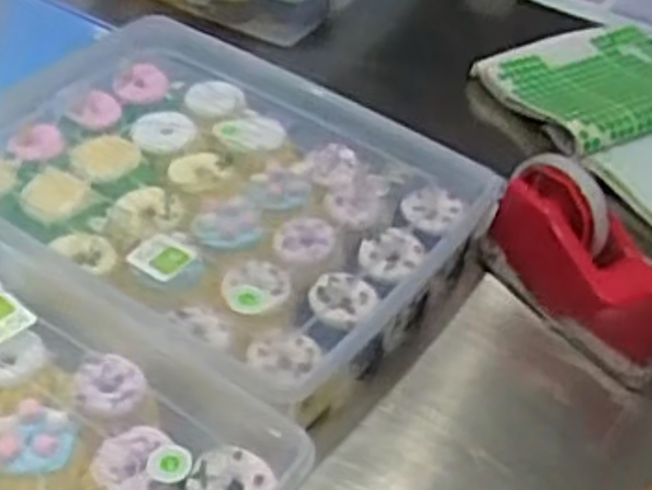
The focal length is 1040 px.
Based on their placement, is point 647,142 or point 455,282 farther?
point 647,142

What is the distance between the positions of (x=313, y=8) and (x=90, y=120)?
0.339m

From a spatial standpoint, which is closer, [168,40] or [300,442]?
[300,442]

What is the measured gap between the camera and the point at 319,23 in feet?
3.597

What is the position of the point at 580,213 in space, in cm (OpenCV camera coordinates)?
(18.2, -2.3, 75.0)

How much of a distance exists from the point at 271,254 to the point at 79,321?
0.146m

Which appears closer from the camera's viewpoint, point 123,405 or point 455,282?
point 123,405

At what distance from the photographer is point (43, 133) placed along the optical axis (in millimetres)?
823

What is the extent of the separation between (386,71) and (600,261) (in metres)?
0.475

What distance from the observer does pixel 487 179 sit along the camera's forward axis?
2.685 ft

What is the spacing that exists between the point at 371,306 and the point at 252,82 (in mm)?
260

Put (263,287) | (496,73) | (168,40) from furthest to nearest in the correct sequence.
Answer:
(496,73) > (168,40) > (263,287)

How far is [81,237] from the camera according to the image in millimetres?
729

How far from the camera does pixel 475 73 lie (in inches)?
40.59

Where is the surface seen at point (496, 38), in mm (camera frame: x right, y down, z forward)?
(201, -244, 1235)

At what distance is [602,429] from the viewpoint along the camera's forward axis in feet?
2.413

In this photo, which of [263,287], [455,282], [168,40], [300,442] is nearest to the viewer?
[300,442]

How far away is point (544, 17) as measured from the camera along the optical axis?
1203 millimetres

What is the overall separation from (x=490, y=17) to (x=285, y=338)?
674 millimetres

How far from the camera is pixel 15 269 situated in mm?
683

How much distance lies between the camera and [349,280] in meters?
0.726

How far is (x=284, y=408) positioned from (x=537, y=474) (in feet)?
0.623

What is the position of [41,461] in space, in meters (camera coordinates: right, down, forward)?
(-0.160, 0.122, 0.588)
